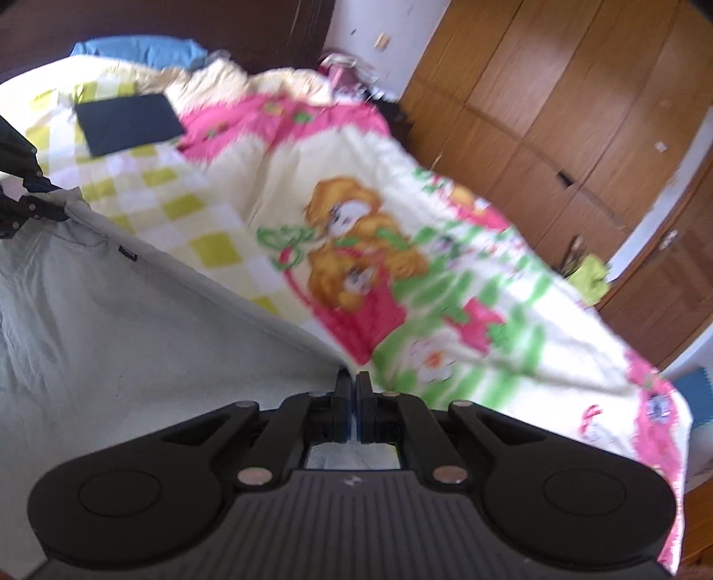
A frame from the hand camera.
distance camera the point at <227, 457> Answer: Approx. 2.5 in
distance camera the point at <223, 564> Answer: Approx. 1.3 in
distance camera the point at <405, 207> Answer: Approx. 28.3 in
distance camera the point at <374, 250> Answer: Approx. 20.4 in
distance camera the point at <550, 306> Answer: Approx. 25.7 in
